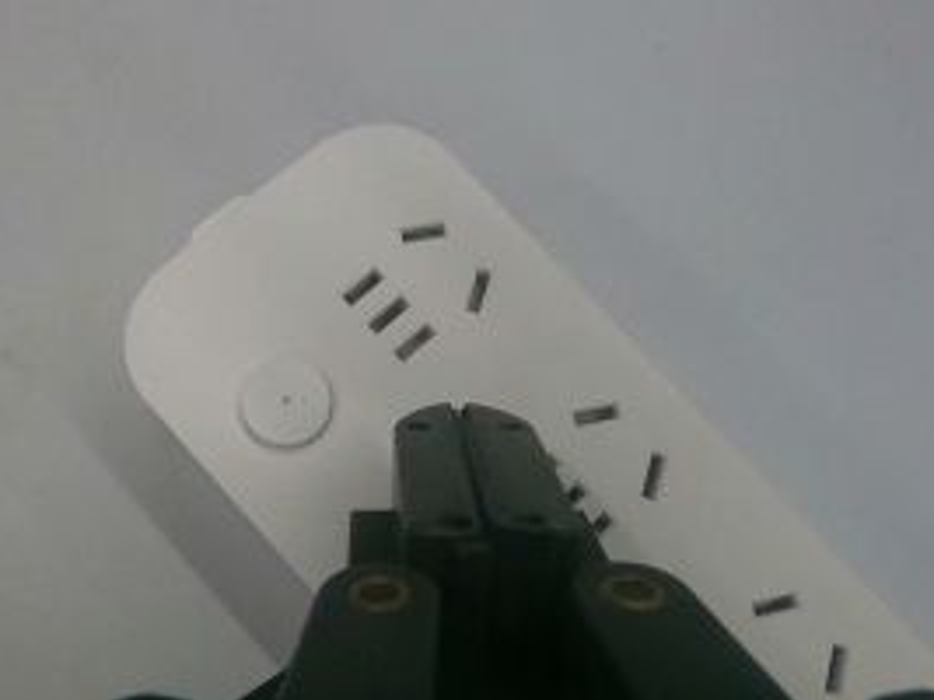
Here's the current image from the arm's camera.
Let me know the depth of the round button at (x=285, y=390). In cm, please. 12.0
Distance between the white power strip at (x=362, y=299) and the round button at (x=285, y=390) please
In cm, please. 2.0
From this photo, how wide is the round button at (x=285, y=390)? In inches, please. 0.6
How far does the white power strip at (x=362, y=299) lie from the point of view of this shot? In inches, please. 4.9
